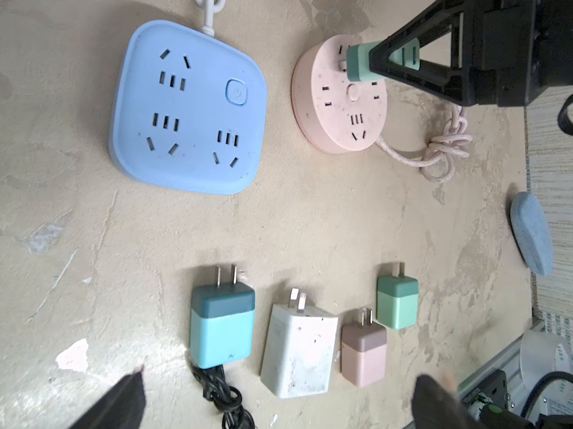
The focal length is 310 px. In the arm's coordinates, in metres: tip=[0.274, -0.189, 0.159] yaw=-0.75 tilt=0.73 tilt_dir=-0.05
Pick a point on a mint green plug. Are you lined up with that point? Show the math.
Mint green plug: at (405, 56)
Going straight down, the gripper lands at: (165, 249)
Offset right in the image: about 0.153 m
Offset up in the image: about 0.129 m
Image right, in the arm's axes = (cos(yaw), sin(yaw)) = (cos(-0.75), sin(-0.75)) = (0.732, -0.682)
Image up, in the arm's axes = (-sin(yaw), cos(yaw)) = (0.682, 0.732)
Move = offset right * image right + offset up * image up = 0.153 * (0.732, -0.682) + 0.129 * (0.682, 0.732) = (0.200, -0.010) m
Goal = tip + move = (0.274, -0.189) + (0.200, -0.010) = (0.474, -0.199) m
Distance to move = sqrt(0.200^2 + (-0.010)^2) = 0.200 m
Lined up (within 0.02 m)? 0.200 >= 0.02, so no
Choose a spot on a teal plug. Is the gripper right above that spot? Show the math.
Teal plug: at (221, 323)
Going straight down, the gripper lands at: (165, 249)
Offset right in the image: about 0.032 m
Offset up in the image: about -0.048 m
Image right, in the arm's axes = (cos(yaw), sin(yaw)) = (cos(-0.75), sin(-0.75)) = (0.732, -0.682)
Image up, in the arm's axes = (-sin(yaw), cos(yaw)) = (0.682, 0.732)
Move = offset right * image right + offset up * image up = 0.032 * (0.732, -0.682) + (-0.048) * (0.682, 0.732) = (-0.009, -0.057) m
Goal = tip + move = (0.274, -0.189) + (-0.009, -0.057) = (0.265, -0.246) m
Distance to move = sqrt((-0.009)^2 + (-0.057)^2) = 0.058 m
Lined up (within 0.02 m)? 0.058 >= 0.02, so no
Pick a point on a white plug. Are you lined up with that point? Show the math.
White plug: at (301, 336)
Going straight down, the gripper lands at: (165, 249)
Offset right in the image: about 0.096 m
Offset up in the image: about -0.073 m
Image right, in the arm's axes = (cos(yaw), sin(yaw)) = (cos(-0.75), sin(-0.75)) = (0.732, -0.682)
Image up, in the arm's axes = (-sin(yaw), cos(yaw)) = (0.682, 0.732)
Move = offset right * image right + offset up * image up = 0.096 * (0.732, -0.682) + (-0.073) * (0.682, 0.732) = (0.020, -0.119) m
Goal = tip + move = (0.274, -0.189) + (0.020, -0.119) = (0.294, -0.308) m
Distance to move = sqrt(0.020^2 + (-0.119)^2) = 0.121 m
Lined up (within 0.02 m)? 0.121 >= 0.02, so no
